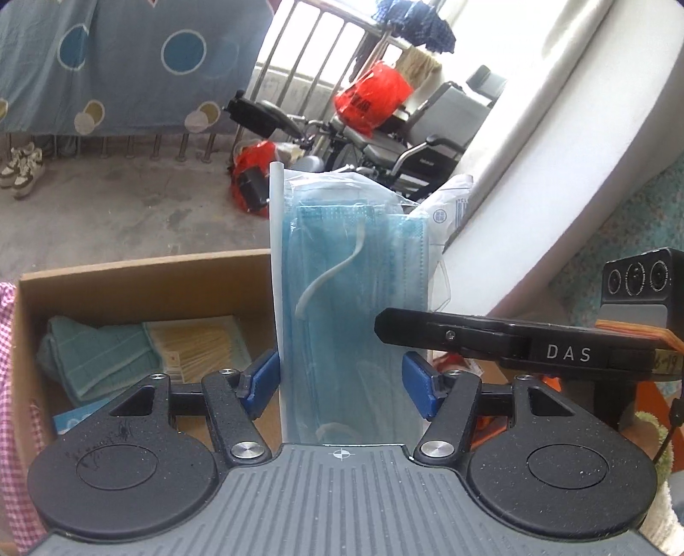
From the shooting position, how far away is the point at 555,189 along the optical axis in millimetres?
761

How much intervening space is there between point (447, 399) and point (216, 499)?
65 mm

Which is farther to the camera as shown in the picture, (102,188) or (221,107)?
(221,107)

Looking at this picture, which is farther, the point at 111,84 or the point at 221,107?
the point at 221,107

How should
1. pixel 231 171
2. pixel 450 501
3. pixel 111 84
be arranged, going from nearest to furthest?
pixel 450 501, pixel 111 84, pixel 231 171

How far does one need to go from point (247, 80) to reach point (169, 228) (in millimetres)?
796

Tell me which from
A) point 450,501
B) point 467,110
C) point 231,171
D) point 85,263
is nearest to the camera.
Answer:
point 450,501

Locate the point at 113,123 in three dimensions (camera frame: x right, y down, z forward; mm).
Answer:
(-1062, -734, 1061)

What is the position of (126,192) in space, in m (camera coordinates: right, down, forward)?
(-0.939, -0.391, 1.121)

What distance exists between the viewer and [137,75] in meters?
0.96

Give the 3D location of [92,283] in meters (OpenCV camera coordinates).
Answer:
(-0.246, 0.001, 0.245)

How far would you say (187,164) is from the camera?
144.6 cm

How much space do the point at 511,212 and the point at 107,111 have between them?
5.535 ft

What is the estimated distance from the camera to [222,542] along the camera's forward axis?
3.5cm

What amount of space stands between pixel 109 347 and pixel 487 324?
1.121 ft

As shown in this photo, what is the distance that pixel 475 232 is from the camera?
3.292 ft

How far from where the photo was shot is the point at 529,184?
82.9cm

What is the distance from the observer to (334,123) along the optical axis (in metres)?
1.28

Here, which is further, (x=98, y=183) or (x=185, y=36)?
(x=98, y=183)

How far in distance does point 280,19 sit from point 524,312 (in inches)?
68.07

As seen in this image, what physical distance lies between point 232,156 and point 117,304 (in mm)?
1511

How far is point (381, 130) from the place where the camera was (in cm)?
139.9

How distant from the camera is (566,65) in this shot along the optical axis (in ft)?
2.02
